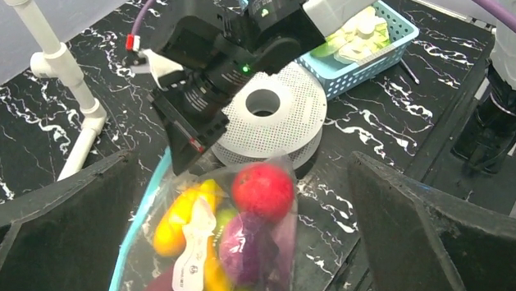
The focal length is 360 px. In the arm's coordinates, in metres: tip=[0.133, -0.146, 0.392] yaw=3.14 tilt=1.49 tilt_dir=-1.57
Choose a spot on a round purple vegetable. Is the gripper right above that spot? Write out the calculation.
Round purple vegetable: at (246, 272)
Spot straight below the gripper: (253, 288)
Error right in the image ≈ -0.008 m
Error up in the image ≈ 0.013 m
Image right, in the arm's axes = (cos(yaw), sin(yaw)) = (cos(3.14), sin(3.14)) = (-1.000, 0.002)
Image up, in the arm's axes = (-sin(yaw), cos(yaw)) = (-0.002, -1.000)
Move = error right × image right + error up × image up = -0.008 × (-1.000, 0.002) + 0.013 × (-0.002, -1.000) = (0.008, -0.013) m
Target = tip + move = (0.133, -0.146) + (0.008, -0.013) = (0.141, -0.159) m
Length of the move = √(0.008² + (-0.013)²) = 0.015 m
Lined up (within 0.02 m)? 0.015 < 0.02, so yes
